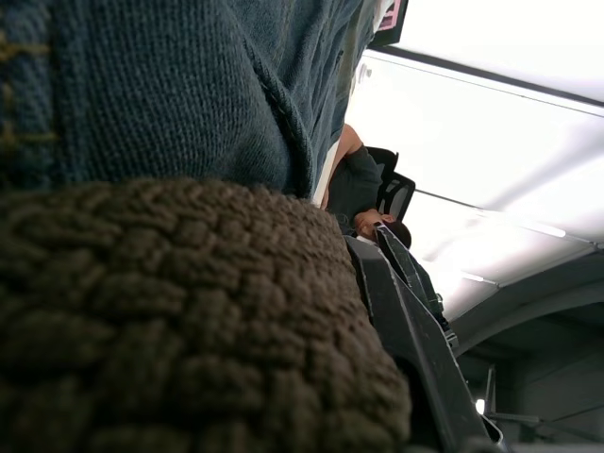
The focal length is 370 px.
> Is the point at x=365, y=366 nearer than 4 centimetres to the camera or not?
Nope
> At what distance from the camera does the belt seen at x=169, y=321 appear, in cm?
5.4 centimetres
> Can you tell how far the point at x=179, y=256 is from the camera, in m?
0.061 metres
